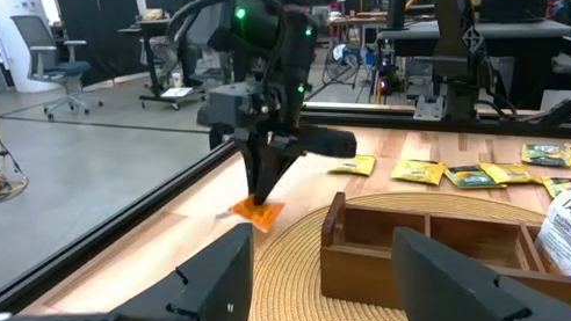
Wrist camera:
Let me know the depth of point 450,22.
598 millimeters
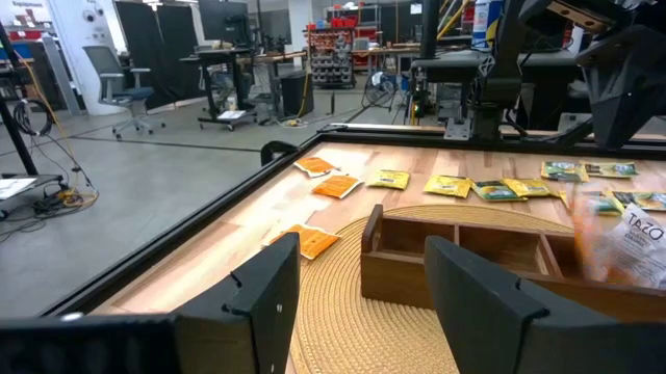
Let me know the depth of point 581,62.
268 millimeters
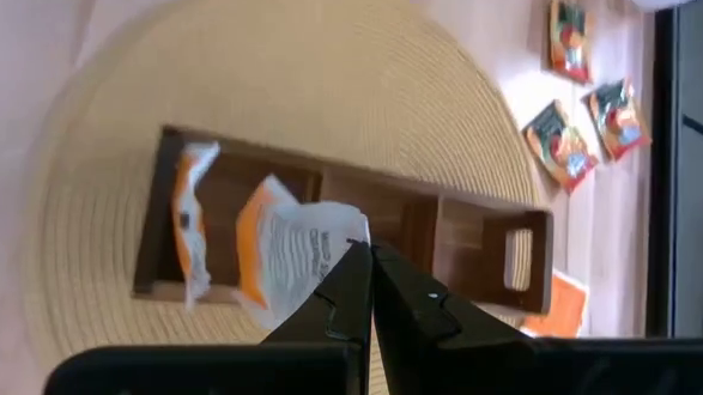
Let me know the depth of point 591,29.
414 millimeters
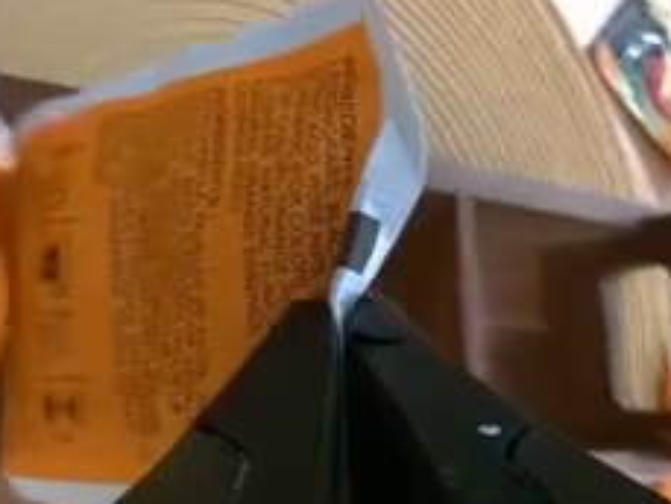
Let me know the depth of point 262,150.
122 millimeters
